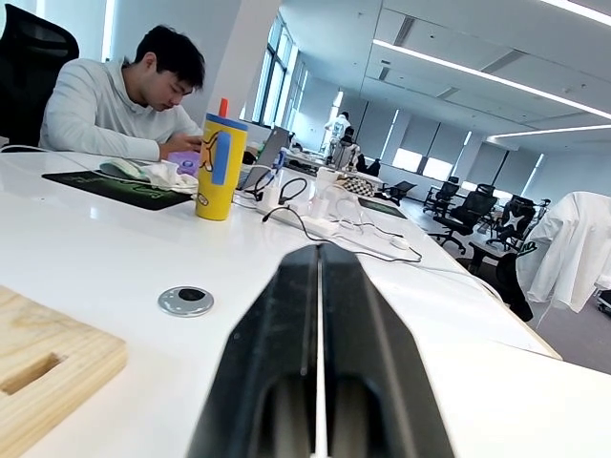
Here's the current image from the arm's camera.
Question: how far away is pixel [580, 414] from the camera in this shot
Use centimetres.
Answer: About 33 centimetres.

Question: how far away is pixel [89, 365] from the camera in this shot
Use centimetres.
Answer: About 20 centimetres.

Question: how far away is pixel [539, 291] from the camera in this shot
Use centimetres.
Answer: About 149 centimetres.

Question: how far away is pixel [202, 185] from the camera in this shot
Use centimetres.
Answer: About 60 centimetres.

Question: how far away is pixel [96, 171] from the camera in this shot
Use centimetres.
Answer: About 71 centimetres.

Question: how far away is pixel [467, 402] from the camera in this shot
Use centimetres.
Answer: About 30 centimetres.

